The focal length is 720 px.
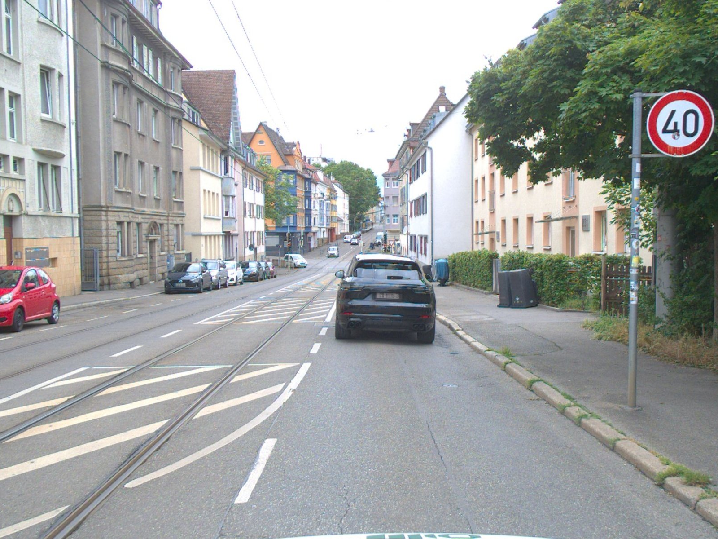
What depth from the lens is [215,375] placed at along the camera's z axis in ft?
32.4

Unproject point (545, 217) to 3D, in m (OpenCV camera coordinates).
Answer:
(7.91, -2.12, 30.43)

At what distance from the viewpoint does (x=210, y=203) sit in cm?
5727

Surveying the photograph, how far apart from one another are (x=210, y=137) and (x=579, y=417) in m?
51.7

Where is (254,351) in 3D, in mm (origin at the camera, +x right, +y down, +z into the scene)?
(-1762, 1325, 12355)

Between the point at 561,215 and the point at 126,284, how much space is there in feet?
70.5

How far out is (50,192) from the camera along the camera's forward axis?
2739 centimetres

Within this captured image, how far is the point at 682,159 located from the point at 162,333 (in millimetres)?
10919

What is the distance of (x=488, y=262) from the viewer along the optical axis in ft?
93.9

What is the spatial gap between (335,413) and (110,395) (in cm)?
292

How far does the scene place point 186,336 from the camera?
49.0 feet

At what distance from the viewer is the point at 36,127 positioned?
26.0 meters

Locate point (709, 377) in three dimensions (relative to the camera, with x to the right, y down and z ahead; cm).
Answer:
(415, 121, 843)

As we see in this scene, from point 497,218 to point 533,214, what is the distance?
295 inches

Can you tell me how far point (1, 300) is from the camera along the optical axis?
16423 millimetres

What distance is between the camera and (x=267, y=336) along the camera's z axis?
578 inches

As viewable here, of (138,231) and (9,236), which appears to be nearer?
(9,236)

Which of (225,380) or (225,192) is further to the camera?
(225,192)

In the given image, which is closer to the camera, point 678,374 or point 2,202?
point 678,374

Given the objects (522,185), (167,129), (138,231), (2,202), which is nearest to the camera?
(2,202)

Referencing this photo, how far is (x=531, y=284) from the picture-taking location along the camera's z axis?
2014cm

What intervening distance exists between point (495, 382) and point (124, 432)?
4.74m

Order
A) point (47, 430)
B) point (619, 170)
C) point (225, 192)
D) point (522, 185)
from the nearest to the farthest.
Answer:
point (47, 430)
point (619, 170)
point (522, 185)
point (225, 192)
